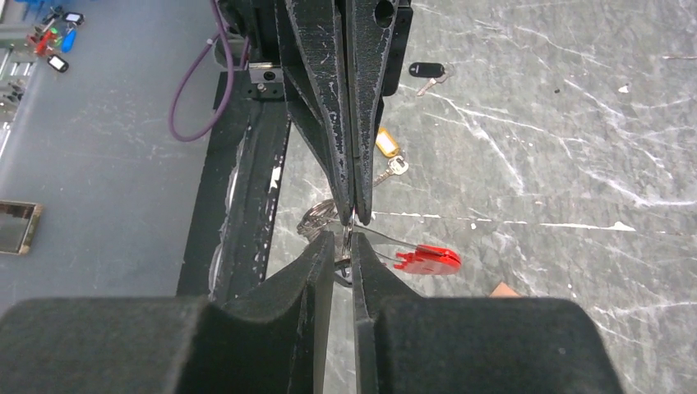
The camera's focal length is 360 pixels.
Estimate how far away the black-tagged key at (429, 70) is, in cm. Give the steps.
Physical size ≈ 4.9 cm
Edge pixels: (408, 70), (444, 70)
Size in the image = 444 − 408 = 36 px
Distance = focal length × physical size ÷ size in the image = 360 × 4.9 ÷ 36 = 49.0 cm
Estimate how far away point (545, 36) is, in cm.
48.2
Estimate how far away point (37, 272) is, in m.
0.517
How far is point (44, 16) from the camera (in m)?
0.657
